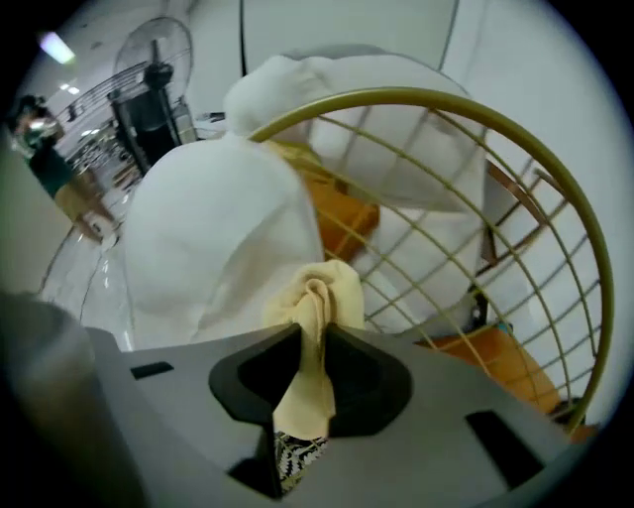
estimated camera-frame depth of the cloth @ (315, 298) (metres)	0.105
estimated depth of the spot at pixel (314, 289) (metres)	0.110
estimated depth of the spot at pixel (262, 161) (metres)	0.121
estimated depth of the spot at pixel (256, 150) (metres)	0.117
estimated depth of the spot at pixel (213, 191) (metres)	0.125
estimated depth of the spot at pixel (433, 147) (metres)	0.116
